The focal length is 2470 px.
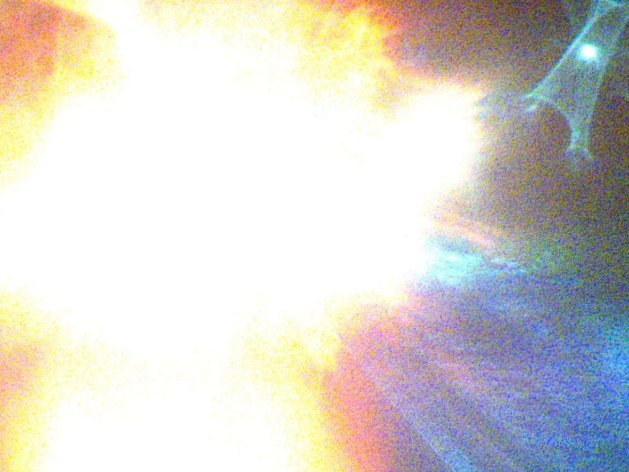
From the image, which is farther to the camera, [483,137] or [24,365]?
[483,137]

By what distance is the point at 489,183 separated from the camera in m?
46.7

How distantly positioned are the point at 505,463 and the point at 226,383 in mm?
5491

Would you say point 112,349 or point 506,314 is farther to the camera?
point 506,314

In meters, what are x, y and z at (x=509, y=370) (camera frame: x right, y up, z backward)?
(1.28, -0.88, -16.35)

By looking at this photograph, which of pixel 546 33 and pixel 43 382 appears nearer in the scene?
pixel 43 382

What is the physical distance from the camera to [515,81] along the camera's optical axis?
153 feet

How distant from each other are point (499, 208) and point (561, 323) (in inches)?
1031

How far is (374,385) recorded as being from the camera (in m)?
16.9

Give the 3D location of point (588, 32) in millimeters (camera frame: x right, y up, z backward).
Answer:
(5079, 3759, -46149)

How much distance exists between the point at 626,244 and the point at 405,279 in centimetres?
1700

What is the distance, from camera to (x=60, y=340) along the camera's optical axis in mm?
17468

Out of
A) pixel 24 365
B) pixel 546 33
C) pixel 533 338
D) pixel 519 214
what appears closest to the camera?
pixel 24 365

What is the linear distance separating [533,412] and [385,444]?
1288 mm

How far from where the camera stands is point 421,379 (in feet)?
55.5

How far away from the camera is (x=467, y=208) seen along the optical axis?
46720 mm

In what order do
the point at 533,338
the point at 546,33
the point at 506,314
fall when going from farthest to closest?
the point at 546,33, the point at 506,314, the point at 533,338

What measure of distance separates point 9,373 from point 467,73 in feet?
98.4

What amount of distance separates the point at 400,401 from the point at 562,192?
3127 centimetres

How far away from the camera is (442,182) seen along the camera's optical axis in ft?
153

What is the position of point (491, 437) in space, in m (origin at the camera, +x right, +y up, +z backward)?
(0.93, -1.06, -13.10)

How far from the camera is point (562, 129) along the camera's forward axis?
46472 mm

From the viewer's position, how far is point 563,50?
4672 cm
